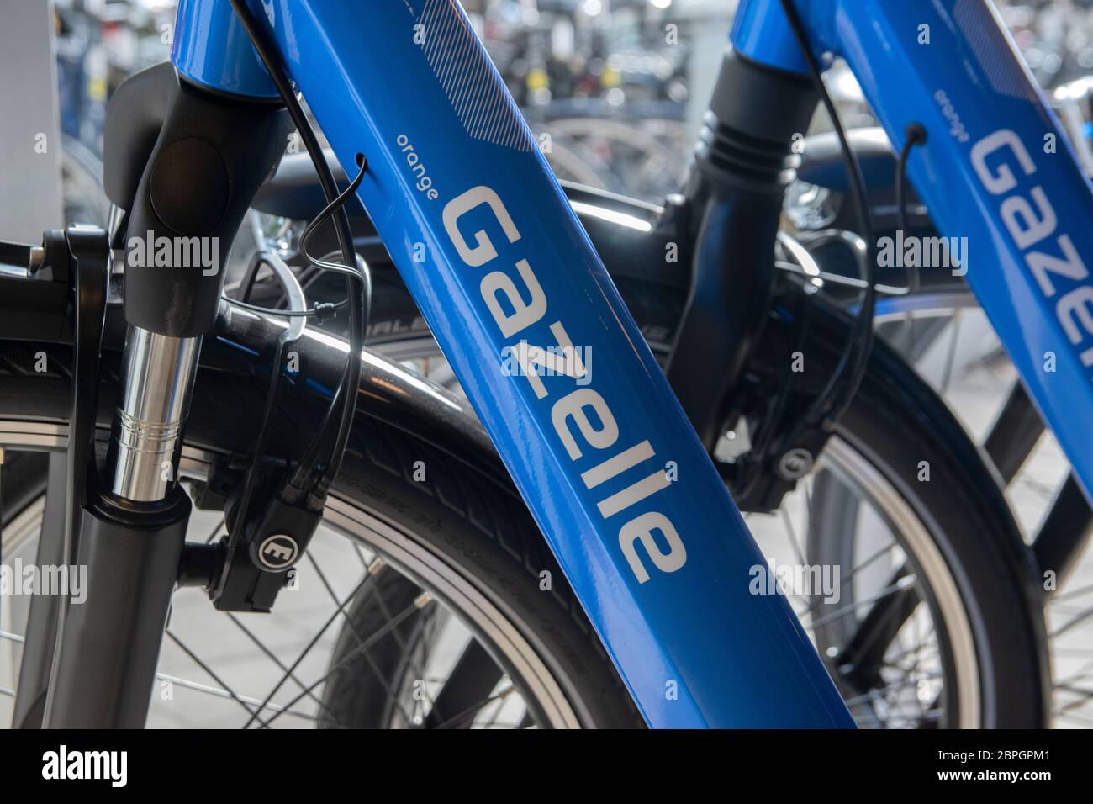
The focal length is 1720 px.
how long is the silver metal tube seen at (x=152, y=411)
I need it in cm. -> The longest visible dimension of the silver metal tube seen at (x=152, y=411) is 6.7 centimetres.
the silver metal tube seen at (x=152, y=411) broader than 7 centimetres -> nope
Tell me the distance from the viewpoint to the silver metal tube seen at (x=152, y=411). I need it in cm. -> The distance between the lens and the silver metal tube seen at (x=152, y=411) is 69.1 centimetres.
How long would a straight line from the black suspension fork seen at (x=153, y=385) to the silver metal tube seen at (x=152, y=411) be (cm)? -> Taking depth into account, the black suspension fork seen at (x=153, y=385) and the silver metal tube seen at (x=152, y=411) are 1.2 centimetres apart.
